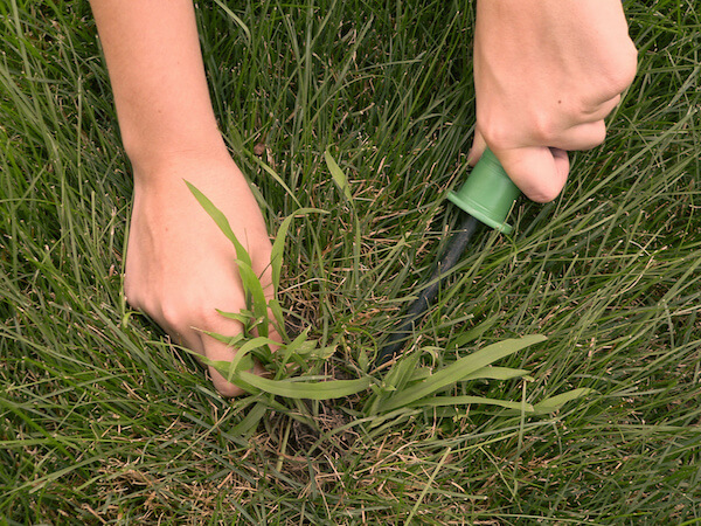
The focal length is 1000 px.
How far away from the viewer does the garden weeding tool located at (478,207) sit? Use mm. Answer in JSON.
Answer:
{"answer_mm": 560}
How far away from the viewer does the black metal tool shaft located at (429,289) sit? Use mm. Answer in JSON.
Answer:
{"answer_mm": 562}
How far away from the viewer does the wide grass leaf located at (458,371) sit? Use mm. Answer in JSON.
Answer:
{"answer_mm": 509}
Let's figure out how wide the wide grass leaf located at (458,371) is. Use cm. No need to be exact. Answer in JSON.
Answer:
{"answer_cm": 1}
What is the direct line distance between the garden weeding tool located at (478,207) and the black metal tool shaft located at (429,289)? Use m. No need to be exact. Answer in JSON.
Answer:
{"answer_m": 0.05}
